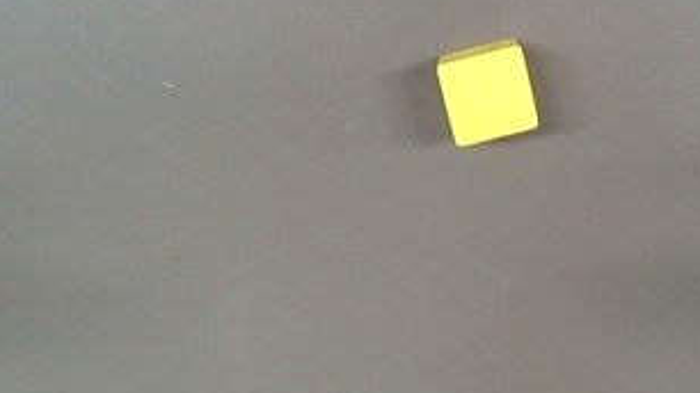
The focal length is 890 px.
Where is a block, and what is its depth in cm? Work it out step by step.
Position in the image: (483, 78)
Edge pixels: (476, 46), (499, 137)
Size in pixels = √((499 − 476)² + (137 − 46)²) = 94 px
True size ≈ 5.4 cm
Depth = focal length × true size / size in pixels = 890 × 5.4 / 94 = 51.1 cm
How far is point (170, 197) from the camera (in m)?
0.569
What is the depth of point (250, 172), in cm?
56.6
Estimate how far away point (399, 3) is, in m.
0.545
